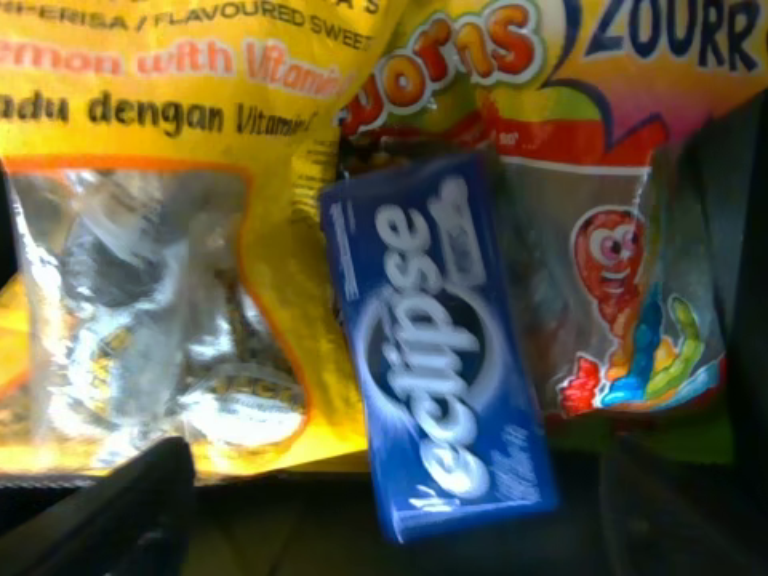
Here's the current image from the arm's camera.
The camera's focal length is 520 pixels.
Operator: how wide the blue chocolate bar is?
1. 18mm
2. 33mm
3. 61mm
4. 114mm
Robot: 2
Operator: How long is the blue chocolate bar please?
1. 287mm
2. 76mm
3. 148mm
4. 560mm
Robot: 2
